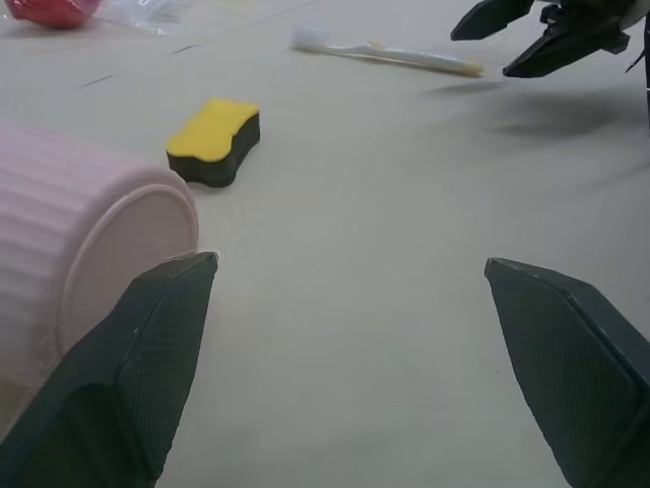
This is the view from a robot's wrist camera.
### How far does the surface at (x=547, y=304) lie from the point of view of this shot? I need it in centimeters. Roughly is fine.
~8 cm

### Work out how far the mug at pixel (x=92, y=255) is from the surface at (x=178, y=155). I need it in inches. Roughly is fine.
~5 in

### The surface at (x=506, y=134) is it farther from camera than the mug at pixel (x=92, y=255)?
Yep

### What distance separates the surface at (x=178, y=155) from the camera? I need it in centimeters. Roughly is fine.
~22 cm

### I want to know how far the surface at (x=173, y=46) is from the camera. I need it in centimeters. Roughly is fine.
~40 cm

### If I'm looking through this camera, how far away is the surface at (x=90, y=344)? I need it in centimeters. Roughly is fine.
~6 cm

